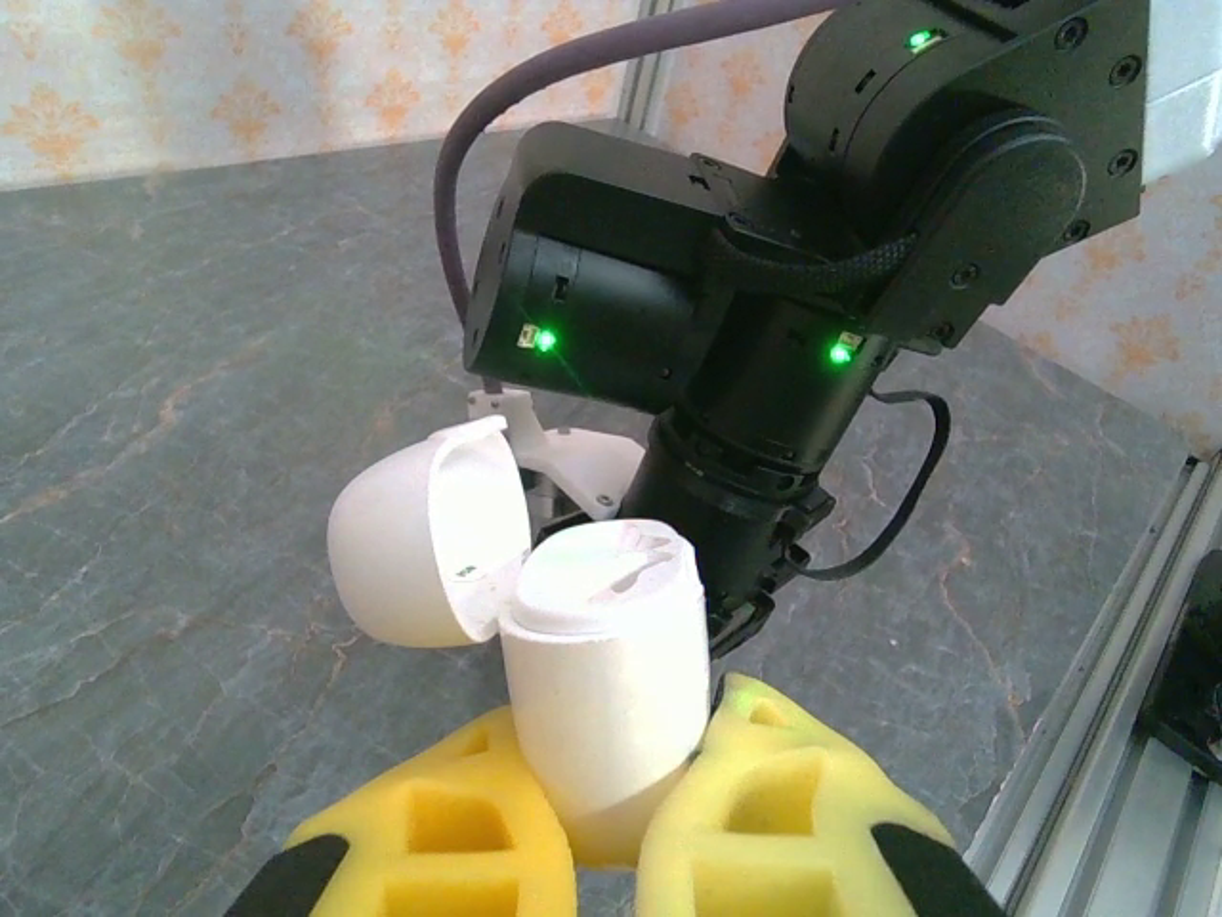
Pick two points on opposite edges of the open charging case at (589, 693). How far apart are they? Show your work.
True span ≈ 2.0 cm
Edge pixels: (510, 701), (710, 682)
Span in the image = √((710 − 510)² + (701 − 682)²) = 201 px
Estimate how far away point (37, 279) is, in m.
0.46
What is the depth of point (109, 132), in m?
0.56
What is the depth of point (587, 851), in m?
0.07
